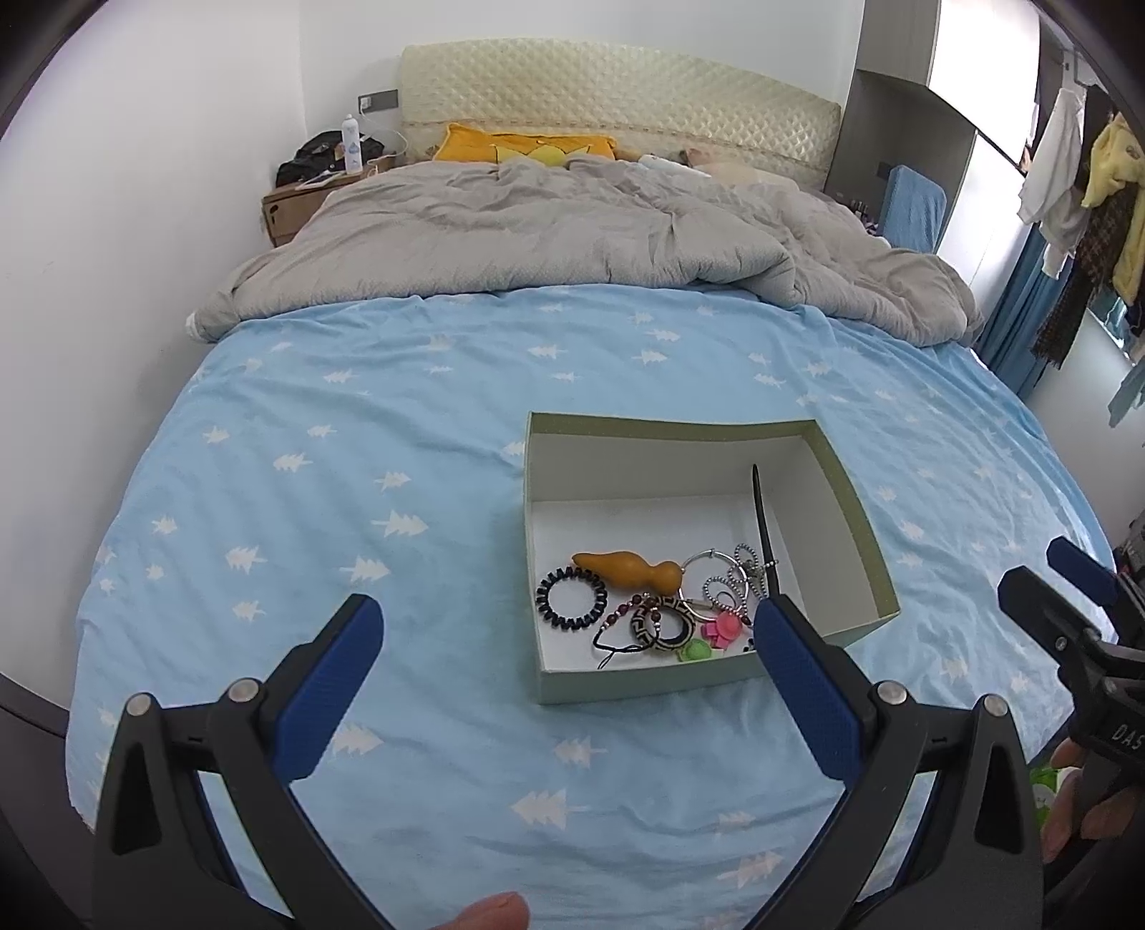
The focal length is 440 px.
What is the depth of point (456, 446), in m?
0.417
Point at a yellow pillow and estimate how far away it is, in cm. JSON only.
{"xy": [523, 147], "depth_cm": 114.3}
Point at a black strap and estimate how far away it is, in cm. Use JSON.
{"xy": [761, 523], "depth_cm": 34.0}
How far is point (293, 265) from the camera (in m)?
0.595
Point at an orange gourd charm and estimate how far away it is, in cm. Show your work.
Position in the image: (627, 569)
Edges: (571, 560), (681, 582)
Size in the image = sqrt((681 - 571)^2 + (582 - 560)^2) = 112 px
True size ≈ 8.8 cm
Distance from the camera = focal length * true size / size in the image = 440 * 8.8 / 112 = 34.6 cm
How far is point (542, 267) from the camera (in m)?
0.602
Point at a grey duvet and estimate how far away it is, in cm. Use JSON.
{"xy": [573, 229], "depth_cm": 66.1}
